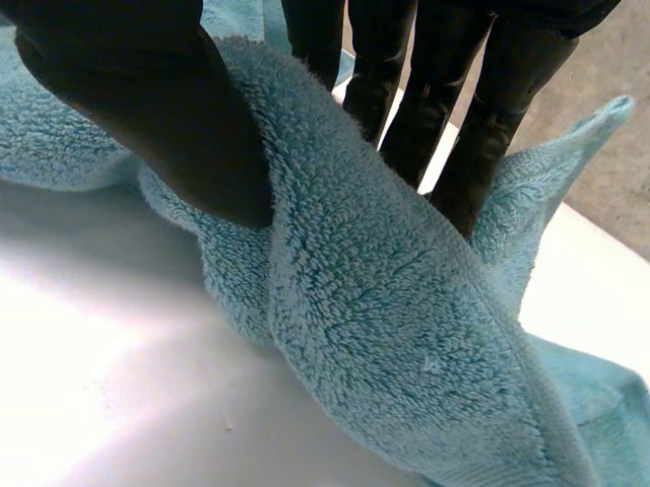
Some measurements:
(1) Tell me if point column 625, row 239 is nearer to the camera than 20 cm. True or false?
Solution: false
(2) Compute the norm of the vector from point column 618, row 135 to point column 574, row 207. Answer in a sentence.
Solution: The vector from point column 618, row 135 to point column 574, row 207 has a length of 11.2 cm.
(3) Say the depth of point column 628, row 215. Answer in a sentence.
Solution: Point column 628, row 215 has a depth from the camera of 55.9 cm.
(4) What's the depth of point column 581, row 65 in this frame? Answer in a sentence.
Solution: From where the picture was taken, point column 581, row 65 is about 55.9 cm away.
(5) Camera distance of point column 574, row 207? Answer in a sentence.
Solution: The distance from the camera to point column 574, row 207 is 59.9 cm.
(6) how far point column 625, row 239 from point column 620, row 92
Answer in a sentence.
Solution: Taking depth into account, point column 625, row 239 and point column 620, row 92 are 20.3 cm apart.
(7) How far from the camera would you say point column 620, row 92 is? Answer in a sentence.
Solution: Measured from the camera, point column 620, row 92 is 53.8 cm away.
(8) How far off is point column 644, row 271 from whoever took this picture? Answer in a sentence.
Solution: The estimated depth of point column 644, row 271 from the camera is 52.4 cm.
